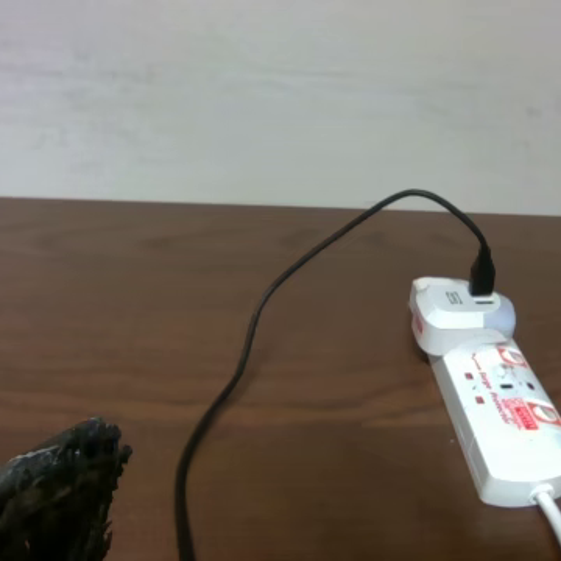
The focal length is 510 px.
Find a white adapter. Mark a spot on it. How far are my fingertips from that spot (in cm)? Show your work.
Where the fingertips would meet: at (355, 464), depth: about 9.5 cm
White adapter: at (525, 460), depth: about 27.6 cm
Forward = object depth - fingertip depth = 27.6 - 9.5 = 18.1 cm
Right of the fingertips: about 9.3 cm
Down from the fingertips: about 6.5 cm
Distance = sqrt(forward^2 + right^2 + down^2) = sqrt(18.1^2 + 9.3^2 + 6.5^2) = 21.4 cm
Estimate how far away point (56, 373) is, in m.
0.344
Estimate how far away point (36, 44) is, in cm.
50.6
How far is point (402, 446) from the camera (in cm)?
31.2
